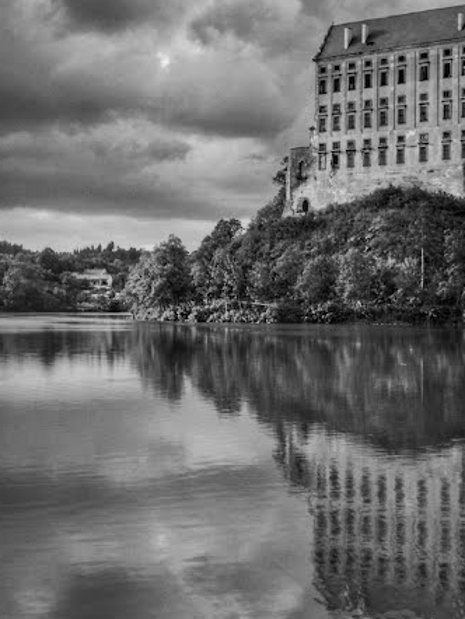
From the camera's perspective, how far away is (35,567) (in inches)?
526

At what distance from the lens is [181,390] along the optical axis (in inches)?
1490

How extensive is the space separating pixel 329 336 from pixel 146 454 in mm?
54867

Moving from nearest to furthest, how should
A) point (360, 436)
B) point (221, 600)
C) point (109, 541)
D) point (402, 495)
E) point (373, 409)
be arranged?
point (221, 600) → point (109, 541) → point (402, 495) → point (360, 436) → point (373, 409)

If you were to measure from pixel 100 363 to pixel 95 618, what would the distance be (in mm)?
41367

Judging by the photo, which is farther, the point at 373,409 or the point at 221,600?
the point at 373,409

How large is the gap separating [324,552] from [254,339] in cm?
6064

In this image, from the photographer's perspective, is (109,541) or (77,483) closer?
(109,541)

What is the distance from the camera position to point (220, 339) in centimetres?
7586

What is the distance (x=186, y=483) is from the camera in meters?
19.4

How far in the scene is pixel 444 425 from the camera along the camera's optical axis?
27439mm

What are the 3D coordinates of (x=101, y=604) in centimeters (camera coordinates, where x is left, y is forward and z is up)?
(172, 1178, -390)

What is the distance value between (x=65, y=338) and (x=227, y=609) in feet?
231

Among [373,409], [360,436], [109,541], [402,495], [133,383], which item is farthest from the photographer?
[133,383]

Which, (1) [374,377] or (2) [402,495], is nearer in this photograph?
(2) [402,495]

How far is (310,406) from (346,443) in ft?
25.5

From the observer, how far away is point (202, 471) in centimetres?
2063

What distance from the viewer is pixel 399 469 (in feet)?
66.9

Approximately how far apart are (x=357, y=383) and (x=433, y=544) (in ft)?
81.6

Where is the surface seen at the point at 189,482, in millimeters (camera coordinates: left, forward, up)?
(926, 19477, -3811)

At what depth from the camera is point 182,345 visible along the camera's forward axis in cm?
6970

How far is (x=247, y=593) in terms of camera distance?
39.9 ft

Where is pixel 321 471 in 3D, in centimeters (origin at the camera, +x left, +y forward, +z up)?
(-205, 2026, -373)
